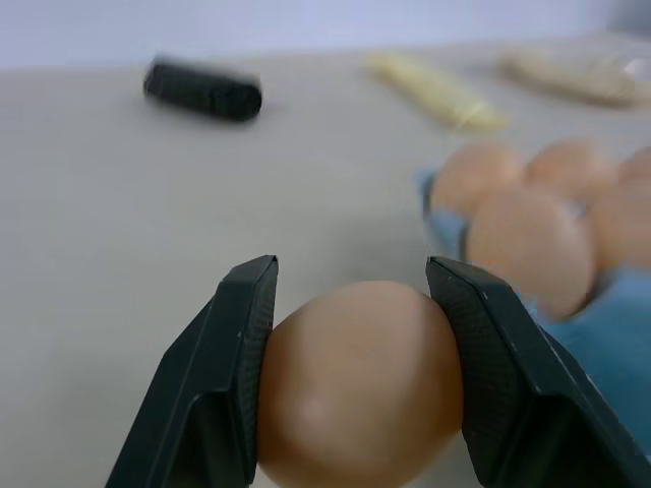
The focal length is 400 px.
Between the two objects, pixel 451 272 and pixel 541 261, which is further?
pixel 541 261

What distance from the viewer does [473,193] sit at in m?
0.152

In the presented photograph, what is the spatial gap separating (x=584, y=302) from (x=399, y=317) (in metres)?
0.073

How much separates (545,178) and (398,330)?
0.397 ft

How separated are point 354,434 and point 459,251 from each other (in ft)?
0.308

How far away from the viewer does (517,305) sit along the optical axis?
0.230ft

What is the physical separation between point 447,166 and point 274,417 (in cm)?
13.0

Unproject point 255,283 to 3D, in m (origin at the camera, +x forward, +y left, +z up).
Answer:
(0.077, 0.013, -0.007)

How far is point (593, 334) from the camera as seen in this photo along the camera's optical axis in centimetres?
10.9

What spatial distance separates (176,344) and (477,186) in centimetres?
12.5

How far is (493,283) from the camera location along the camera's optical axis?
76mm

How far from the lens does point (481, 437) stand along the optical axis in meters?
0.069

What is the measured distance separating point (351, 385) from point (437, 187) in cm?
11.4

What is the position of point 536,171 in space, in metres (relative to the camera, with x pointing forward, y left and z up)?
(0.165, -0.088, 0.031)

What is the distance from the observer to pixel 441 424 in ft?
0.235

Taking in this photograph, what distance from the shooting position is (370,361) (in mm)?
72

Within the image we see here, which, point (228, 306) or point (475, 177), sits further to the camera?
point (475, 177)

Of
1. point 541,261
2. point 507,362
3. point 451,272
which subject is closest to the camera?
point 507,362

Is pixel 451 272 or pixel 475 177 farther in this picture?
pixel 475 177

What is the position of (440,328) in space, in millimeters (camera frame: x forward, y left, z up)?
(81, -23, -17)

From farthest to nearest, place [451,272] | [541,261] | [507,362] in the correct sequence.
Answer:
[541,261], [451,272], [507,362]

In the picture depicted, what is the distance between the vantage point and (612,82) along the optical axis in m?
0.413

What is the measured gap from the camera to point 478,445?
0.228ft
